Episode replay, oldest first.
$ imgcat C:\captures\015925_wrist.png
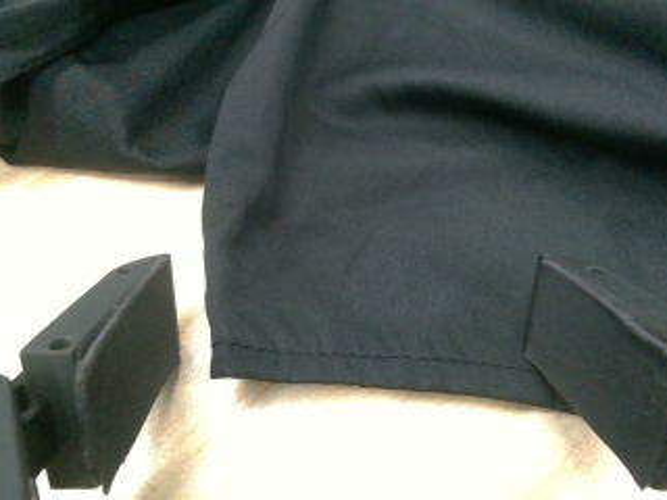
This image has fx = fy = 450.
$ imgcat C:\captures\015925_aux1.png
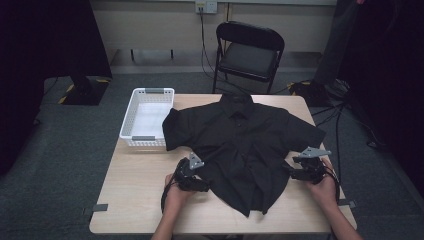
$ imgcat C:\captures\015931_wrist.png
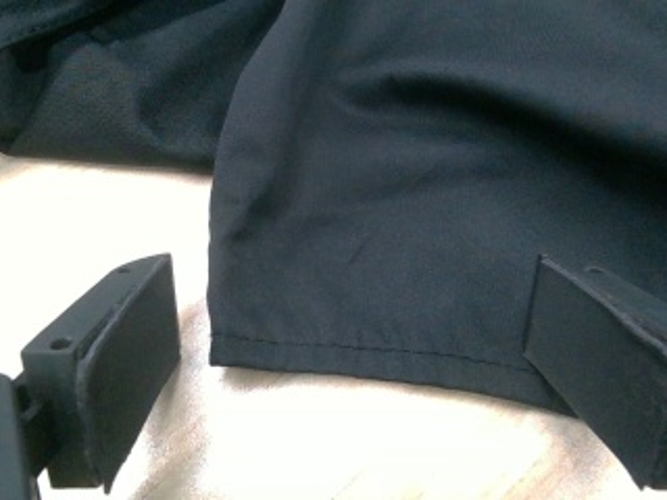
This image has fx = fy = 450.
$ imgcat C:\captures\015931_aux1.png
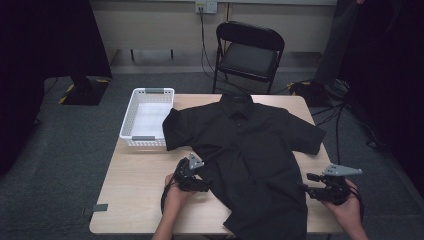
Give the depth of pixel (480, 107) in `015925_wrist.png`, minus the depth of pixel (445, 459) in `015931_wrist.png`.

3.2 centimeters.

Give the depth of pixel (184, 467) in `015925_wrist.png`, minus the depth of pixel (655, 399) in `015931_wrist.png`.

3.0 centimeters.

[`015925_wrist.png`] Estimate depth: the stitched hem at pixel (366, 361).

9.1 centimeters.

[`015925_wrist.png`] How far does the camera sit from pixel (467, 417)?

9.1 centimeters.

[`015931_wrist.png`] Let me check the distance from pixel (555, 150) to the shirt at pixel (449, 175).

2.9 centimeters.

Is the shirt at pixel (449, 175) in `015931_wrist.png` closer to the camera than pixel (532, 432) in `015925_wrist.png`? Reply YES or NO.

NO.

